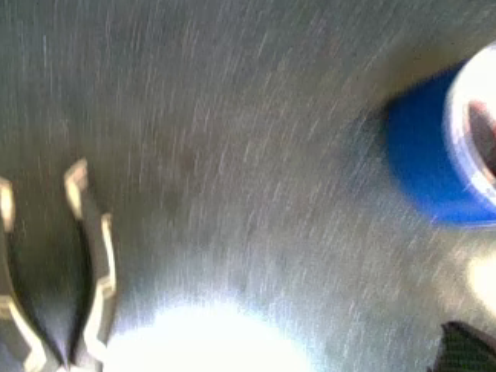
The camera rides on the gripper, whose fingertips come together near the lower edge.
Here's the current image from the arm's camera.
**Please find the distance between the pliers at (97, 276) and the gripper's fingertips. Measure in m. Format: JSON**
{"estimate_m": 0.151}

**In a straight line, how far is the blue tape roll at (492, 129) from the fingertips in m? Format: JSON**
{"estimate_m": 0.316}

